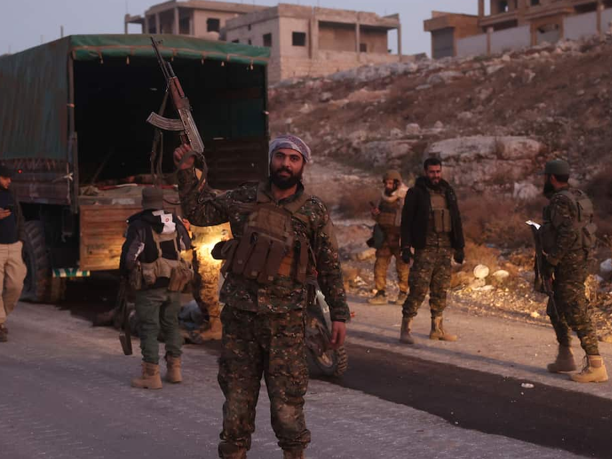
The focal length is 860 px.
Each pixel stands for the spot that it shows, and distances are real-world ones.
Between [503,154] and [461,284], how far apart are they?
9814 mm

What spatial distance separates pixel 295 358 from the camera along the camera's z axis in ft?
14.6

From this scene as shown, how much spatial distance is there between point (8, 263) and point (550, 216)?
5.59 metres

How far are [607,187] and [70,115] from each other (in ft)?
38.7

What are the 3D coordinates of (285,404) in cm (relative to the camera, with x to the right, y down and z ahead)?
(-11, 89, 441)

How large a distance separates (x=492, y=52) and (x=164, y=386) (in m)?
39.8

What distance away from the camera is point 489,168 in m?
21.4

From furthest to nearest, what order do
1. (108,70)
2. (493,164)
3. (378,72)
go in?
1. (378,72)
2. (493,164)
3. (108,70)

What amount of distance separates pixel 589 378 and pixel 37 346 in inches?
213

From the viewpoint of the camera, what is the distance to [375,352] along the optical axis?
8.53 m

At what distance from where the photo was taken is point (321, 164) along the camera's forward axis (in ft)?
94.4

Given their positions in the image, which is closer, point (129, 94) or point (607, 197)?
point (129, 94)

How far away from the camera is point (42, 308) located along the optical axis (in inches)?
453

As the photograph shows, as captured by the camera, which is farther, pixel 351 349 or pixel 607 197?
pixel 607 197

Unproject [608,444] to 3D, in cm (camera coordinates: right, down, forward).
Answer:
(191, 136, 546)

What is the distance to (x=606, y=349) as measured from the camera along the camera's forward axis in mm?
8457

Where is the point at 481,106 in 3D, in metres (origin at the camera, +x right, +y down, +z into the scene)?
(6.05, -4.22, 29.77)

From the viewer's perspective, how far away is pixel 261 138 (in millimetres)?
12456

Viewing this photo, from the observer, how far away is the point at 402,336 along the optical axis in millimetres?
8946

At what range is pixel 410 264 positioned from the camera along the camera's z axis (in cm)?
1322

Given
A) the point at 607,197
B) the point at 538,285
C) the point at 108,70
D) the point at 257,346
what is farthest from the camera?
the point at 607,197

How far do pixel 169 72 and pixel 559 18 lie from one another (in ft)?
149

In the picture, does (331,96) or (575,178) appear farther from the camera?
(331,96)
